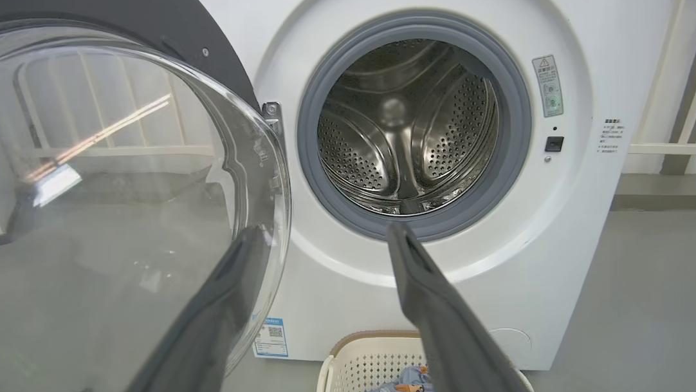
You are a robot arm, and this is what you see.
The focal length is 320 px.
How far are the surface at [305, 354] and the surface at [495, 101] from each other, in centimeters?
About 54.1 cm.
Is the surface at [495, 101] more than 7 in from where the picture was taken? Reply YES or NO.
YES.
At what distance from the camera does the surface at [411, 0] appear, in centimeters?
About 36.7 cm.
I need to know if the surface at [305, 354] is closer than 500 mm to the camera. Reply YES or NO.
NO.
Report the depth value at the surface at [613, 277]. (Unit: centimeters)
About 87.2 cm.
